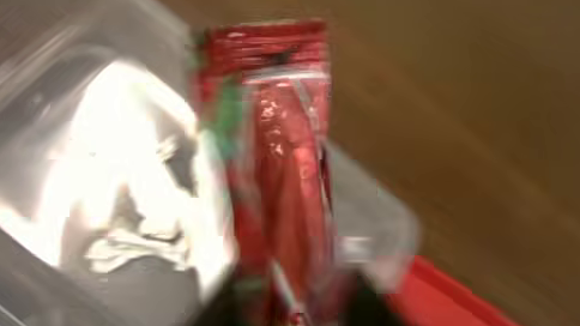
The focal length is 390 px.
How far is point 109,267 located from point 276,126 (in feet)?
0.869

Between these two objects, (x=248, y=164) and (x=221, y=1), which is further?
(x=221, y=1)

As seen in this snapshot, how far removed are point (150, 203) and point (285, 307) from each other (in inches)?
10.25

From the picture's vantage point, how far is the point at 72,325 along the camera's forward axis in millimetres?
294

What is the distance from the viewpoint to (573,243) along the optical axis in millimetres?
405

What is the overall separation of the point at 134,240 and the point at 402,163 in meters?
0.253

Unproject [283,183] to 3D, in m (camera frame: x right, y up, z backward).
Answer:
(-0.001, -0.005, -0.092)

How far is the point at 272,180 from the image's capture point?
0.093 metres

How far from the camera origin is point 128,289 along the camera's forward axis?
1.002 ft

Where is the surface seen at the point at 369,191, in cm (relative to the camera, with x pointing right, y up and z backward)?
(7.6, -2.7, -37.2)

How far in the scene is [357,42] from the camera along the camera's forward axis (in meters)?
0.394

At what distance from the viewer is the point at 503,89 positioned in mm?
374

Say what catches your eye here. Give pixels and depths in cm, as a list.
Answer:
- crinkled red-and-white wrapper (277, 157): 9.3 cm

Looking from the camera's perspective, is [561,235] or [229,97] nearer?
[229,97]

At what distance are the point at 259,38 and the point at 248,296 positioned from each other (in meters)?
0.061

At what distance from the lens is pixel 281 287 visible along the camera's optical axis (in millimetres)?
91

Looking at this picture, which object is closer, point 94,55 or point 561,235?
point 94,55

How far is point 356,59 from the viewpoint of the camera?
1.316ft
